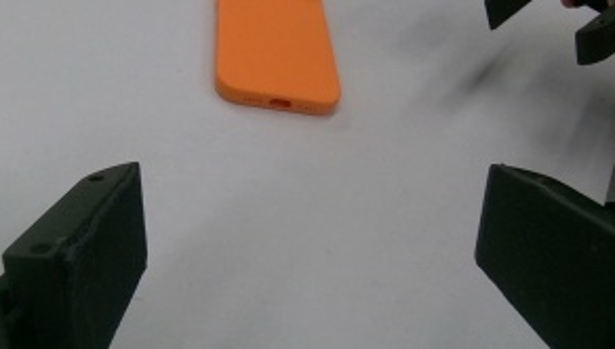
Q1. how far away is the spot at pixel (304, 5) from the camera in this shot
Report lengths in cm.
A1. 32.4 centimeters

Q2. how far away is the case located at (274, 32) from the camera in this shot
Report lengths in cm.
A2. 29.5 centimeters

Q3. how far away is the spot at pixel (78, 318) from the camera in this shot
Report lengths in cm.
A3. 6.6 centimeters

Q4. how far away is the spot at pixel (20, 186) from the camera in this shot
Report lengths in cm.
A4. 18.9 centimeters

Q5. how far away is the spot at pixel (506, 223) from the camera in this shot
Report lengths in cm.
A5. 9.7 centimeters

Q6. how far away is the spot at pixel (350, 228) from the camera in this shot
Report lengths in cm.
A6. 23.3 centimeters

